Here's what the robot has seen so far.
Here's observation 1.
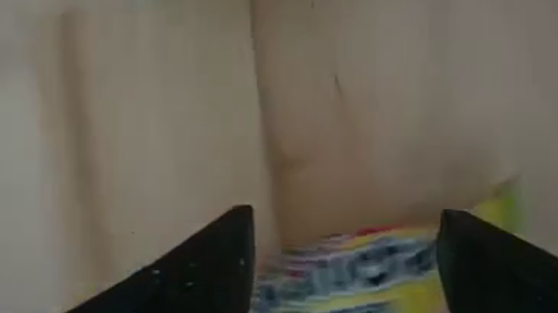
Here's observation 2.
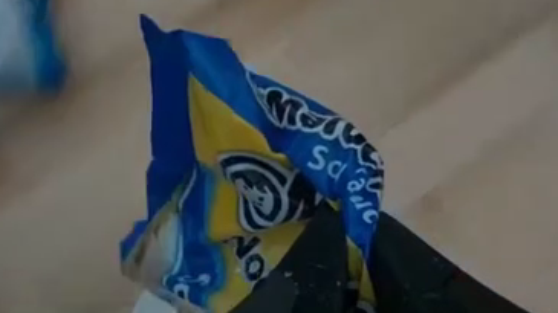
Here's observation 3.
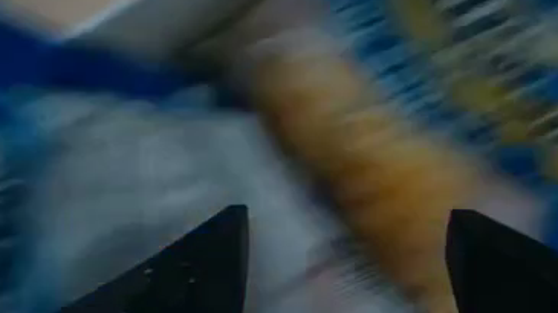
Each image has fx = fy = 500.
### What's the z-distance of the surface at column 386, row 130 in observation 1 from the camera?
It's roughly 7.6 inches from the lens.

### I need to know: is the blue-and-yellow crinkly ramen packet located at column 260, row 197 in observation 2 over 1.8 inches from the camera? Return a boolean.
true

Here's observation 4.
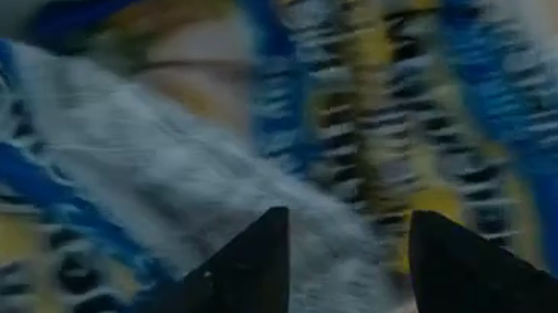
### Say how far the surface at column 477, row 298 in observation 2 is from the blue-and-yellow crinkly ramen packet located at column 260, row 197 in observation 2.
Straight line: 2.2 inches.

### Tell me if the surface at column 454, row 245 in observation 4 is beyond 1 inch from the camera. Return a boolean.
true

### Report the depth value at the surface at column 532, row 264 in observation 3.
It's about 2.9 inches away.

